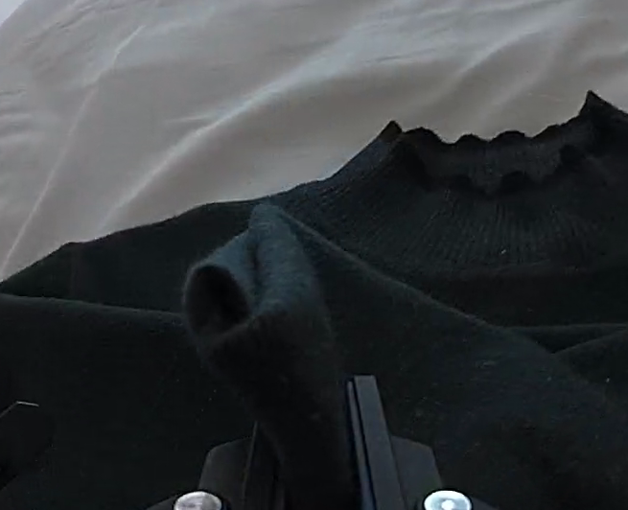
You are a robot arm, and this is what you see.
Question: please estimate depth for the spot at (490, 326)
A: 321 millimetres B: 174 millimetres
Answer: B

Question: Estimate depth: the spot at (39, 285).
A: 243 millimetres B: 771 millimetres C: 136 millimetres D: 433 millimetres
Answer: A

Question: please estimate depth for the spot at (124, 146)
A: 619 millimetres B: 351 millimetres C: 199 millimetres
Answer: B

Question: What's the spatial distance between the spot at (124, 146) and the spot at (506, 8)?
A: 128 millimetres B: 255 millimetres
Answer: B

Question: Answer this for the image: the spot at (610, 267) closer to the camera than the spot at (165, 308)?
A: No B: Yes
Answer: B

Question: Which one is closer up, the spot at (506, 8) or the spot at (112, 468)?
A: the spot at (112, 468) B: the spot at (506, 8)
Answer: A

Question: Measure how far the spot at (165, 308) and the spot at (610, 267) are from each other.
A: 420 millimetres B: 102 millimetres C: 262 millimetres D: 164 millimetres
Answer: D

